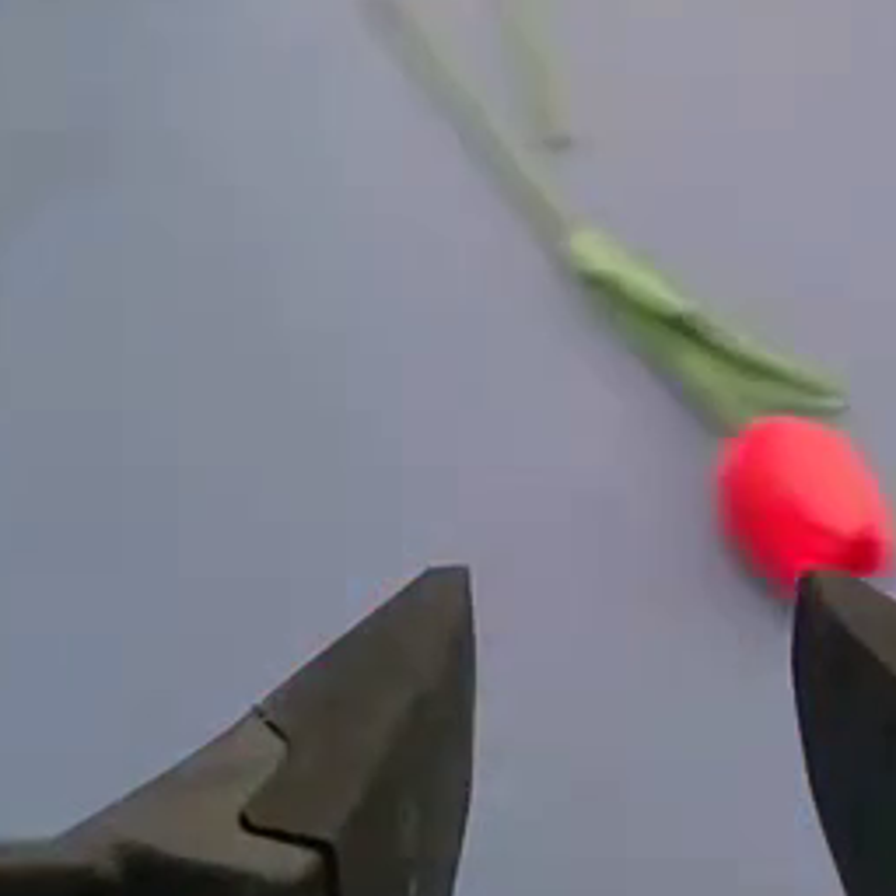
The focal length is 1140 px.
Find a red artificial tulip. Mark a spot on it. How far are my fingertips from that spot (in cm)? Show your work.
Where the fingertips would meet: pixel (638, 624), depth ≈ 10.9 cm
Red artificial tulip: pixel (799, 491), depth ≈ 26.7 cm
Forward = object depth - fingertip depth = 26.7 - 10.9 = 15.8 cm
Right of the fingertips ≈ 5.3 cm
Down from the fingertips ≈ -0.4 cm
Total distance = √(forward² + right² + down²) = √(15.8² + 5.3² + (-0.4)²) = 16.7 cm
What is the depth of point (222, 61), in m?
0.475
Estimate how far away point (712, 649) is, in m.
0.277
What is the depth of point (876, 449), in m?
0.301
